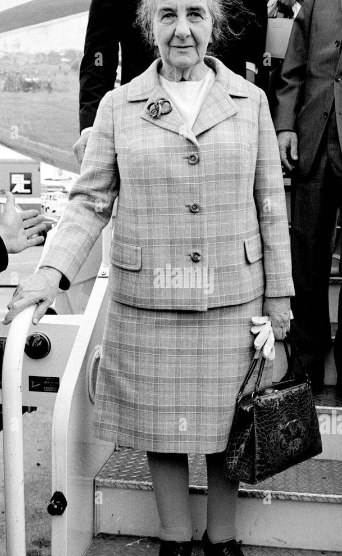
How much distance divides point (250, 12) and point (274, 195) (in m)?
1.17

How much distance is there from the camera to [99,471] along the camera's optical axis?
2.36 meters

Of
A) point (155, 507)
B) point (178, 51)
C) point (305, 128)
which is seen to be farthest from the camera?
point (305, 128)

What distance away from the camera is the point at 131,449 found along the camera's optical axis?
261 centimetres

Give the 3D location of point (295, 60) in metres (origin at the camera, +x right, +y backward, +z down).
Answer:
(0.50, -2.72, -0.88)

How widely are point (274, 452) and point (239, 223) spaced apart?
0.65 meters

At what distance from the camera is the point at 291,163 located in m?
2.70

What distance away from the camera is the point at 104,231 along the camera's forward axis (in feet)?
8.90

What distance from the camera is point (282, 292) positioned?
1932mm

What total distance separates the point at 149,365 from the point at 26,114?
4.45 metres

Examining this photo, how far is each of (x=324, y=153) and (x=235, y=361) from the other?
42.6 inches

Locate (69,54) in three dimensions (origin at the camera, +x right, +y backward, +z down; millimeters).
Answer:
(-843, -5613, -1853)

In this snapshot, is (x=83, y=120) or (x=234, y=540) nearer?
(x=234, y=540)

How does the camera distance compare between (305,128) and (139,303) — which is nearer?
(139,303)

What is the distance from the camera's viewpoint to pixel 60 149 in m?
5.78

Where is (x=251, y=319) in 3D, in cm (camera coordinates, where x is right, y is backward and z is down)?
(24, -194, 12)

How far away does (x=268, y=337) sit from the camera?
195 centimetres

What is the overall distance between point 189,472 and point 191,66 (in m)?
1.37

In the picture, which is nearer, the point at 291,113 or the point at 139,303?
the point at 139,303

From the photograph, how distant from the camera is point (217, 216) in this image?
187cm

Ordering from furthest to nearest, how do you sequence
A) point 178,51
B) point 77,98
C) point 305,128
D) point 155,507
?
point 77,98
point 305,128
point 155,507
point 178,51

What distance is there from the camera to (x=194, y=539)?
89.0 inches

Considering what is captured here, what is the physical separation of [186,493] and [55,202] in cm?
1989
